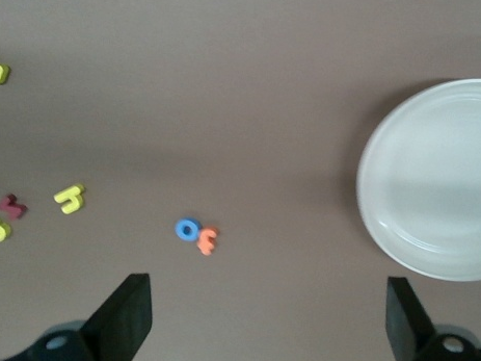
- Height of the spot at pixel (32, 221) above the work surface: 0 mm
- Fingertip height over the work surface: 238 mm
